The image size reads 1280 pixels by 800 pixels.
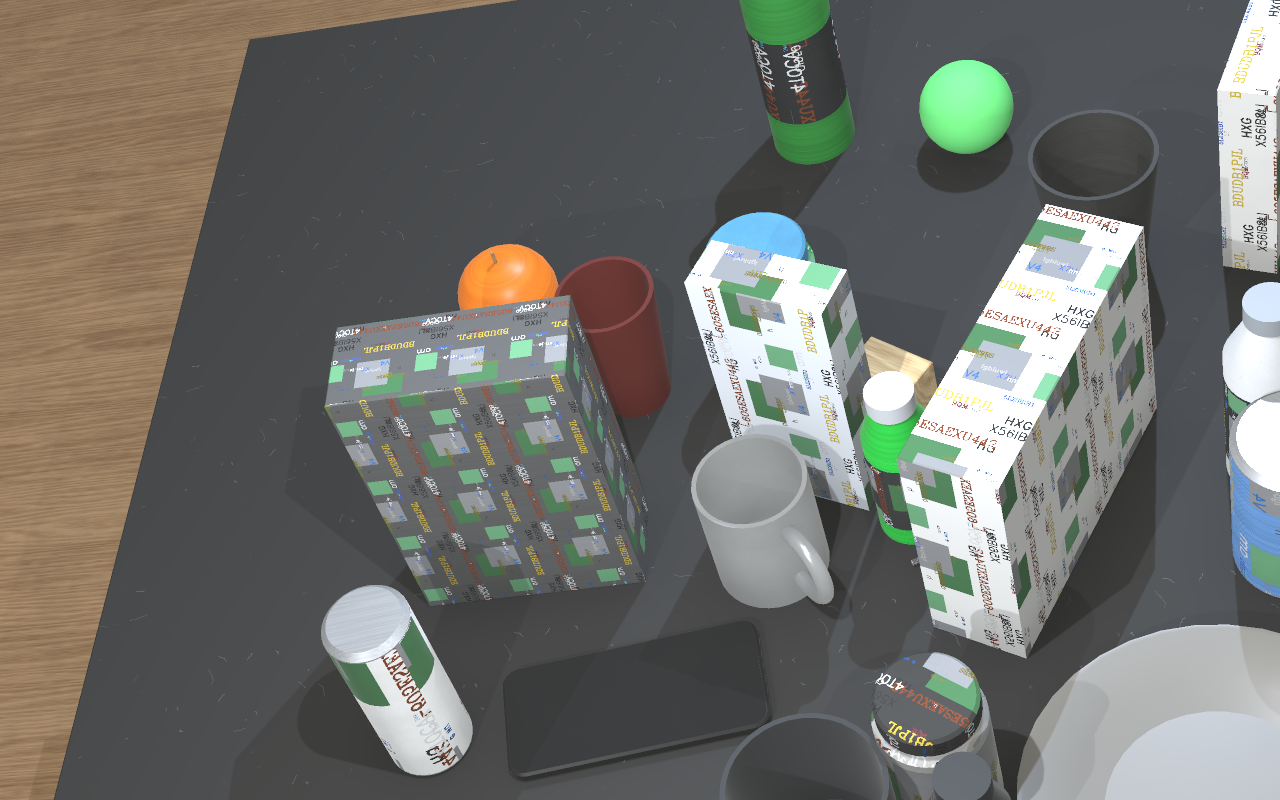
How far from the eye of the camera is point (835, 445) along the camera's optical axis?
130.9 centimetres

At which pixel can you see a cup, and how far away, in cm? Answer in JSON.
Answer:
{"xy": [1097, 166], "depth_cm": 141.8}

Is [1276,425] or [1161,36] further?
[1161,36]

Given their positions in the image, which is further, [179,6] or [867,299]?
[179,6]

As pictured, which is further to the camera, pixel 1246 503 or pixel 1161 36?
pixel 1161 36

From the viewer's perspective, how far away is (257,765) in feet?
4.37

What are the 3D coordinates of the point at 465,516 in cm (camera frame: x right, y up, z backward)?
(-10.6, -7.1, -130.5)

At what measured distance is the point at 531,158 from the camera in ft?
5.36

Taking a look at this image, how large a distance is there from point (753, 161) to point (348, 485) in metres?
0.38

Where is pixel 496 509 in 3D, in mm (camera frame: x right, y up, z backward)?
(-87, -66, -1299)

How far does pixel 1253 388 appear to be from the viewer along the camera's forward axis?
1.22 metres

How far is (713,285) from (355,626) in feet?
0.93

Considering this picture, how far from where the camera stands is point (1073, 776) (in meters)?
1.19

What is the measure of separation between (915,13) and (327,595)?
2.095 feet

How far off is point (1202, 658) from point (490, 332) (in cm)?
44.5

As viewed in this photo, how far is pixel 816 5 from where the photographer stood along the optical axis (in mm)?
1463

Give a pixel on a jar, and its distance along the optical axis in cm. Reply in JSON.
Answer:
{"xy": [929, 720], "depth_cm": 111.9}

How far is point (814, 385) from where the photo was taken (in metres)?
1.27

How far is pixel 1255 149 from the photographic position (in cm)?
131.9
